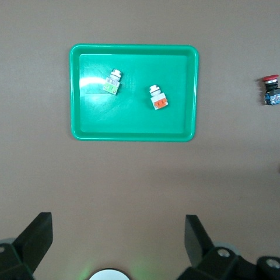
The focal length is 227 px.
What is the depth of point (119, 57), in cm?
60.8
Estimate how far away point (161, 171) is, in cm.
65.9
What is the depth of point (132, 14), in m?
0.59
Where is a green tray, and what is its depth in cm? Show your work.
Pixel: (135, 125)
Edge pixels: (70, 92), (197, 93)
Size in pixels = sqrt((197 - 70)^2 + (93 - 92)^2) = 127 px
Physical size: about 33.7 cm
Depth = focal length * physical size / size in pixels = 227 * 33.7 / 127 = 60.2 cm
